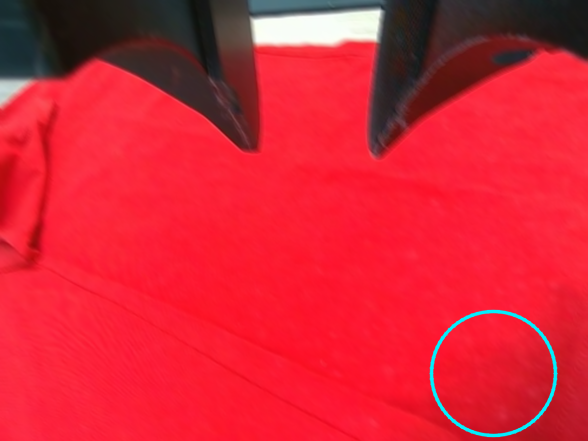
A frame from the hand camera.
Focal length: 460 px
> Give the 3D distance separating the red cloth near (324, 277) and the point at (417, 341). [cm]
5.9
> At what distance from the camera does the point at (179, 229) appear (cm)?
31.0
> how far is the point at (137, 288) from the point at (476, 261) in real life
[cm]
20.3
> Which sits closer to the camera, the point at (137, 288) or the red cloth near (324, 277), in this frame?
red cloth near (324, 277)
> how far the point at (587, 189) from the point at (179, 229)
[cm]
23.5
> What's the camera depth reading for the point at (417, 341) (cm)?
20.8
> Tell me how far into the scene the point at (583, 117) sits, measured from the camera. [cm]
23.2
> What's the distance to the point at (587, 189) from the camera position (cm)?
21.1
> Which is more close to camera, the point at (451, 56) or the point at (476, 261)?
point at (451, 56)
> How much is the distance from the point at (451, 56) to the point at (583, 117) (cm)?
20.6
